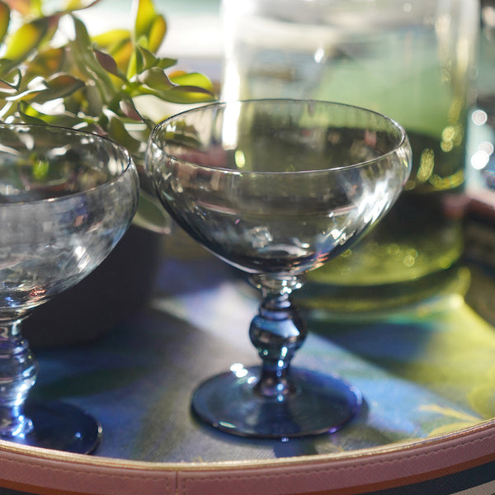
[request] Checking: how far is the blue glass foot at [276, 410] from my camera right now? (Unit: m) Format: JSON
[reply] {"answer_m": 0.469}
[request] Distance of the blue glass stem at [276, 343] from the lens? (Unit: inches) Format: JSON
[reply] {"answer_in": 18.4}
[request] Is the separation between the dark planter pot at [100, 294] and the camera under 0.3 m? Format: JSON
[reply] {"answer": false}
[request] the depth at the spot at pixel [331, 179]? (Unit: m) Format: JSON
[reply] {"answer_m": 0.424}
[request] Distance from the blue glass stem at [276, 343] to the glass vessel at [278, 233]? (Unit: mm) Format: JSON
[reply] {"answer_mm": 52}
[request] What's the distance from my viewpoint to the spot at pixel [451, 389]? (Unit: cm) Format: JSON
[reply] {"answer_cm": 47.5}
